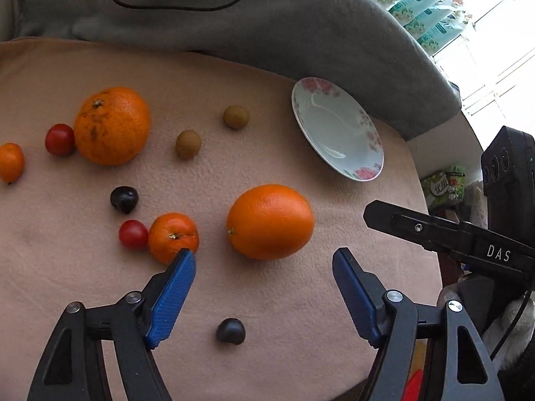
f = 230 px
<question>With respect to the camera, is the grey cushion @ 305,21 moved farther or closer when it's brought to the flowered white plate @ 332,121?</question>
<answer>farther</answer>
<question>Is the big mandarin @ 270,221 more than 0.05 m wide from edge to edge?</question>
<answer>yes</answer>
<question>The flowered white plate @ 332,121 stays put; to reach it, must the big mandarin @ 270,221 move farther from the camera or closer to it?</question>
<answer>farther</answer>
